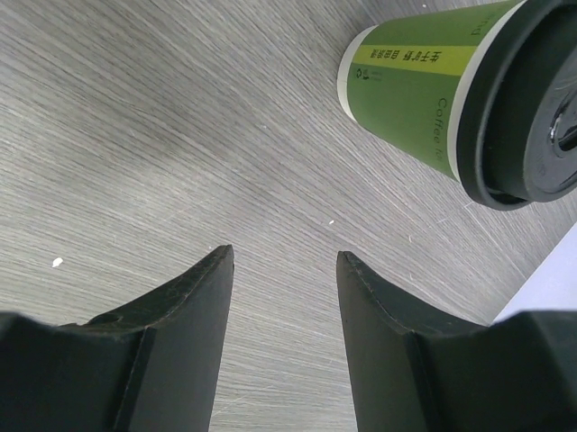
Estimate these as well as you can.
Q1. Determine whether the green cup @ (x=467, y=89) is within 0.07m of the end-effector fingertips.
A1. no

Q2. How much lateral travel brings the tool tip in line with the black lid @ (x=517, y=128)?
A2. 0.081m right

Q3. How much more forward travel do the fingers need to be level with the black lid @ (x=517, y=128)?
A3. approx. 0.018m

